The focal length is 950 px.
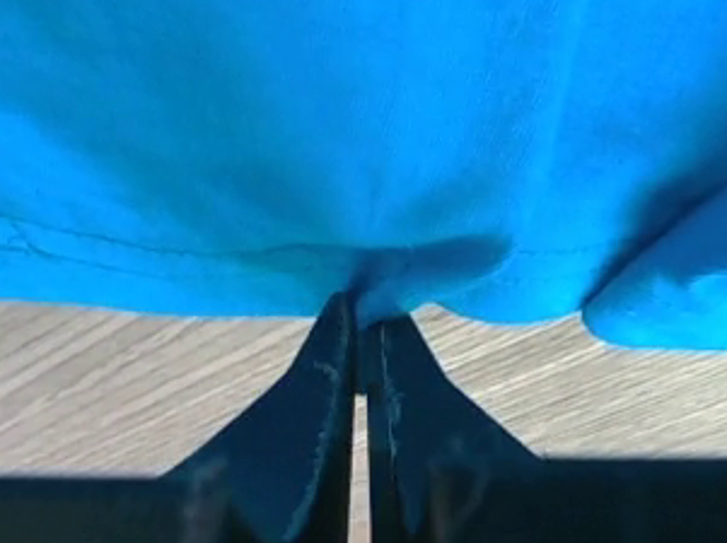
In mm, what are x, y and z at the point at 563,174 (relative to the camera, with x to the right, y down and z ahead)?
(28, -13, 130)

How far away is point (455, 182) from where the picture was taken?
130 mm

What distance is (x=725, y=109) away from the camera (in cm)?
12.2

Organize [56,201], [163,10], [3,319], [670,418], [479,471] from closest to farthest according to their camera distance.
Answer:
[479,471] → [163,10] → [56,201] → [3,319] → [670,418]

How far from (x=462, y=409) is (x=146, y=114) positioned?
0.056 meters

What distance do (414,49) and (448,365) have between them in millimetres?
73

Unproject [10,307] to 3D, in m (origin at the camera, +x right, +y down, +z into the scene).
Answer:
(-0.059, 0.006, 0.161)

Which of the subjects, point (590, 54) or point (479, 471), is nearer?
point (479, 471)

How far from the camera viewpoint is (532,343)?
0.168 metres

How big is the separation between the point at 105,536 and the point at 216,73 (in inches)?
3.60

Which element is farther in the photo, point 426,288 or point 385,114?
point 426,288

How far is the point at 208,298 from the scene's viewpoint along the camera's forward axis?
0.153 m

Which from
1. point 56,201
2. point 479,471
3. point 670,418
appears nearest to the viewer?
point 479,471

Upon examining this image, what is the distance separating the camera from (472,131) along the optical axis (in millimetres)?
124

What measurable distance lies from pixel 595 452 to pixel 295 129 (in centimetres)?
11.4

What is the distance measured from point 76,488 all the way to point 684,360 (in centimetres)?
15.4

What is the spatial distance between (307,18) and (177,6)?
16mm

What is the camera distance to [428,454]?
0.286 feet

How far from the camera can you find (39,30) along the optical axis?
112 mm

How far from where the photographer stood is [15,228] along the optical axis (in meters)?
0.140

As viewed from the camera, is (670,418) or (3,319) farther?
(670,418)

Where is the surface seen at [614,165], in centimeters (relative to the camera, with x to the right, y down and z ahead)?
(3.4, -1.5, 12.8)

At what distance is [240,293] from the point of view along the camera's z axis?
0.151 meters
